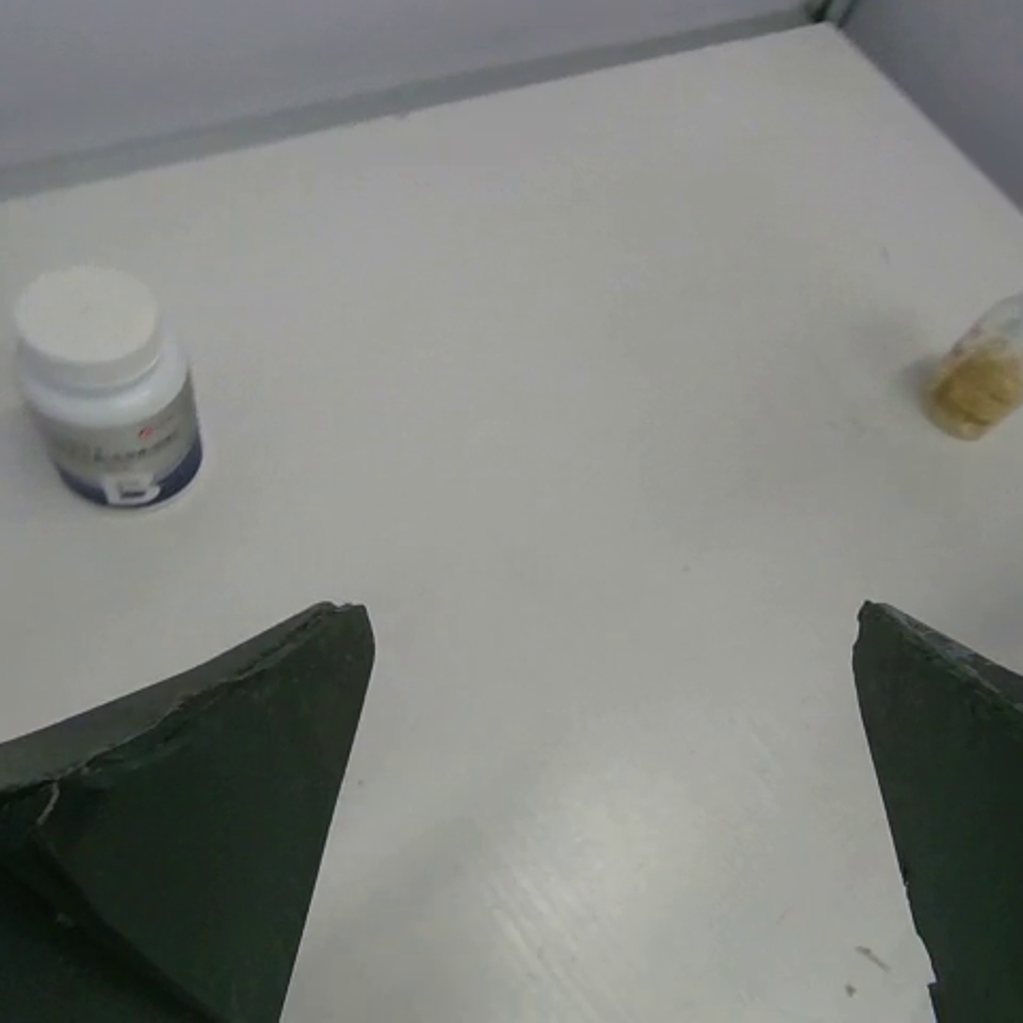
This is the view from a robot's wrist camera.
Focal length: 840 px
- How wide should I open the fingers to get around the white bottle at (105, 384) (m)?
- 0.049m.
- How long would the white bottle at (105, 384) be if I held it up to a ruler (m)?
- 0.089m.
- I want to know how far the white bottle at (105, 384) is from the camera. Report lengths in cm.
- 25.6cm.
